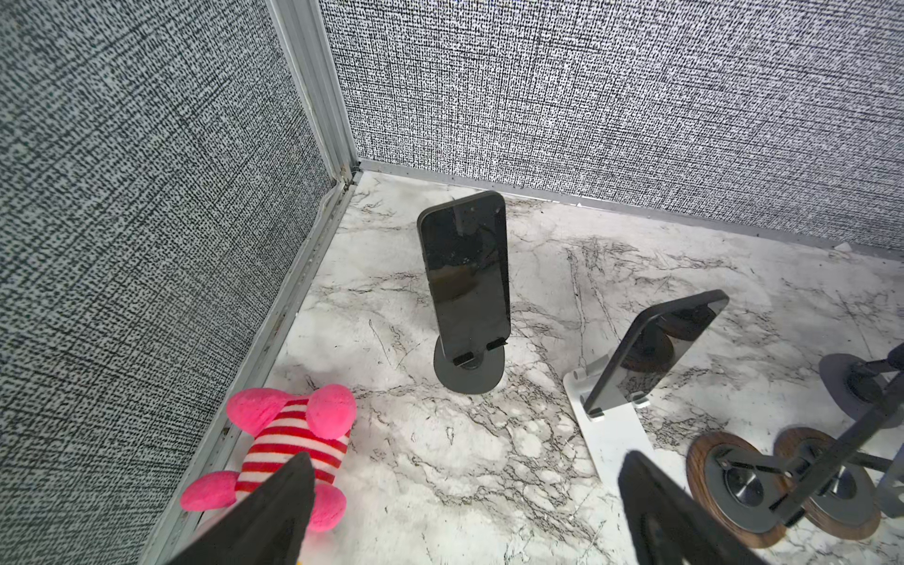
Query: Which side should the gripper move toward to decrease its distance from the pink striped plush toy at <293, 440>?
Result: left
Query: Determine whether the gripper, moving straight ahead, would miss the dark handset at <465, 274> by more than 4.4 cm. Is it so? (yes/no)
Result: no
Query: Does the pink striped plush toy at <293, 440> appear to the left or to the right of the black round stand at <469, 376> in the frame?
Result: left
Query: To get to the dark handset at <465, 274>, does the black round stand at <469, 376> need to travel up or down in the frame?
Result: up
Query: In the frame, which way do you look from the dark handset at <465, 274> to find the pink striped plush toy at <293, 440>: down or up?
Result: down
Query: Will the fingertips go beyond the dark handset at <465, 274> if the gripper is pushed forward 10 cm? (yes/no)
Result: no
